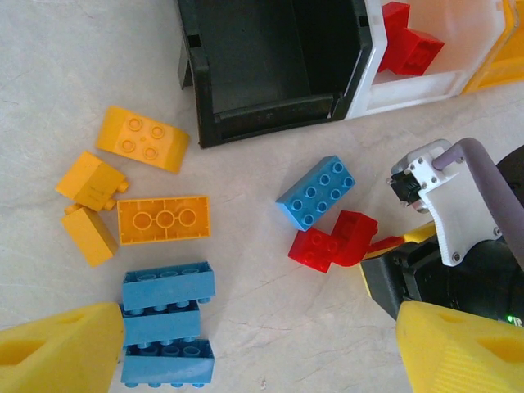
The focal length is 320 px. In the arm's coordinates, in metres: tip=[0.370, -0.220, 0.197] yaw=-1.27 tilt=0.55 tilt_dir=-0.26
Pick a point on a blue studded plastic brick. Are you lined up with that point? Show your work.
Blue studded plastic brick: at (324, 184)
Going straight down, the gripper lands at: (191, 242)
Gap right in the image ~ 0.106 m
Gap up in the image ~ 0.046 m
Image right, in the arm's axes = (cos(yaw), sin(yaw)) = (cos(-1.27), sin(-1.27)) = (0.296, -0.955)
Image up, in the arm's axes = (-sin(yaw), cos(yaw)) = (0.955, 0.296)
Move = gap right * image right + gap up * image up = 0.106 * (0.296, -0.955) + 0.046 * (0.955, 0.296) = (0.075, -0.088) m
New position = tip + move = (0.370, -0.220) + (0.075, -0.088) = (0.445, -0.308) m
Distance to move = sqrt(0.075**2 + (-0.088)**2) = 0.116 m
Lined up (within 0.02 m)? 0.116 >= 0.02, so no
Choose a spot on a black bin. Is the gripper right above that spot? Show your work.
Black bin: at (272, 65)
Going straight down, the gripper lands at: (191, 242)
Gap right in the image ~ 0.066 m
Gap up in the image ~ 0.146 m
Image right, in the arm's axes = (cos(yaw), sin(yaw)) = (cos(-1.27), sin(-1.27)) = (0.296, -0.955)
Image up, in the arm's axes = (-sin(yaw), cos(yaw)) = (0.955, 0.296)
Move = gap right * image right + gap up * image up = 0.066 * (0.296, -0.955) + 0.146 * (0.955, 0.296) = (0.159, -0.020) m
New position = tip + move = (0.370, -0.220) + (0.159, -0.020) = (0.529, -0.240) m
Distance to move = sqrt(0.159**2 + (-0.020)**2) = 0.160 m
Lined up (within 0.02 m)? 0.160 >= 0.02, so no
